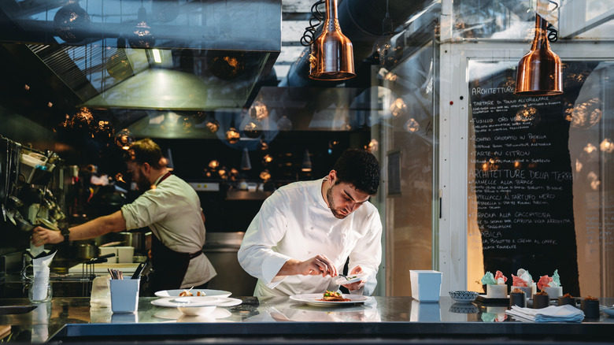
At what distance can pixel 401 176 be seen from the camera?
4.79m

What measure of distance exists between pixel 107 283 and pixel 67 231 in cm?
235

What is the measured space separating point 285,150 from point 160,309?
11.2 ft

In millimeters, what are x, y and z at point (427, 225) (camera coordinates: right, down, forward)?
(914, 402, 4227)

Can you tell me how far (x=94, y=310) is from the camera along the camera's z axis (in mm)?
2146

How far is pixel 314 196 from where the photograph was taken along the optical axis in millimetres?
2986

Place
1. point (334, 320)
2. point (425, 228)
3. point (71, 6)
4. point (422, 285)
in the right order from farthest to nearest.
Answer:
point (425, 228)
point (71, 6)
point (422, 285)
point (334, 320)

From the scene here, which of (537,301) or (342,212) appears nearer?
(537,301)

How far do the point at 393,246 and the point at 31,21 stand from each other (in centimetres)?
331

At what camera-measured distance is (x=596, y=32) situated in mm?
4023

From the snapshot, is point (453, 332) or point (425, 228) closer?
point (453, 332)

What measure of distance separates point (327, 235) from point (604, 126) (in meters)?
2.44

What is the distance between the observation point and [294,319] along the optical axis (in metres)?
1.95

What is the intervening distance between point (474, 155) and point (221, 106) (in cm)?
242

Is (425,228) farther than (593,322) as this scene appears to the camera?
Yes

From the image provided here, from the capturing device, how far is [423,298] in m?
2.44

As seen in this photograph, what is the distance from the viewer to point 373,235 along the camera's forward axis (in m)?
3.02

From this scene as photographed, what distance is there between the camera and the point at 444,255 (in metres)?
3.95

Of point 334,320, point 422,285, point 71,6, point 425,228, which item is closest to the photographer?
point 334,320

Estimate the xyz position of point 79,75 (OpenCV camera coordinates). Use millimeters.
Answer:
(-1755, -751, 4316)

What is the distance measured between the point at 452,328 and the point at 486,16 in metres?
2.75

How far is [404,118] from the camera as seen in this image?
15.8 ft

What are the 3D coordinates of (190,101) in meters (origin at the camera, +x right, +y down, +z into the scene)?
(-1.08, -0.66, 5.18)
